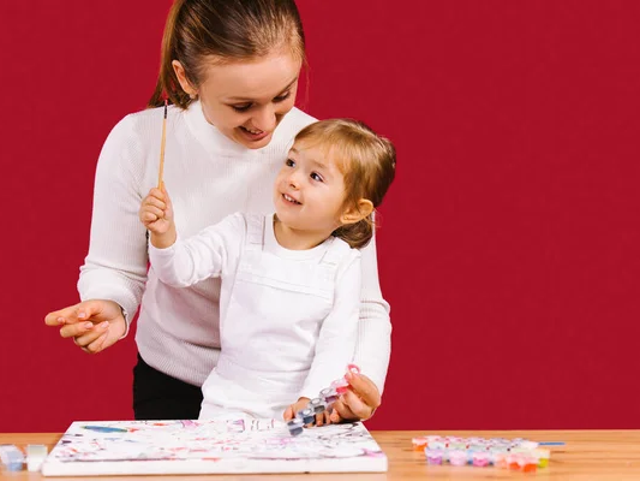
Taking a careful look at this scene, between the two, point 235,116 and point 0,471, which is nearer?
point 0,471

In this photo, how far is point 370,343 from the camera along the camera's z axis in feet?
14.3

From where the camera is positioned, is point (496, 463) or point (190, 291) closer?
point (496, 463)

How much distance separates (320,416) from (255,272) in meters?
0.44

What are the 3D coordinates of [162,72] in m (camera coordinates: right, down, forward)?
(-0.36, -0.39, 4.49)

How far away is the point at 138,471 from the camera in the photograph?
3504mm

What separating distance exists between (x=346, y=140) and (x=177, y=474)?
3.41ft

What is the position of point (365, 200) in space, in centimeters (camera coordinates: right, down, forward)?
(10, -9, 434)

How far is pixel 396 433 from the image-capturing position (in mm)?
4112

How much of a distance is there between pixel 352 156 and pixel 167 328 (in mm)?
751

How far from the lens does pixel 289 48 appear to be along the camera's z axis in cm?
424

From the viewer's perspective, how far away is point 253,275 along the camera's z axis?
14.0ft

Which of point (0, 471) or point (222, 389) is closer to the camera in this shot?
point (0, 471)

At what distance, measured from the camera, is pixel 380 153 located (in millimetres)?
4341

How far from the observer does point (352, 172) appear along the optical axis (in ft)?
14.1

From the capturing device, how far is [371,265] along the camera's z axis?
4.58m

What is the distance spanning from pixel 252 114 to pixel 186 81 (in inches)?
8.4

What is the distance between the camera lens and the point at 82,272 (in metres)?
4.59

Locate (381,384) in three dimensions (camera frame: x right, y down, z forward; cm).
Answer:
(14, 32, 431)

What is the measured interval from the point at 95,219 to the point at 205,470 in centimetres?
125

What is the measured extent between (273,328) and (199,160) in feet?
1.85
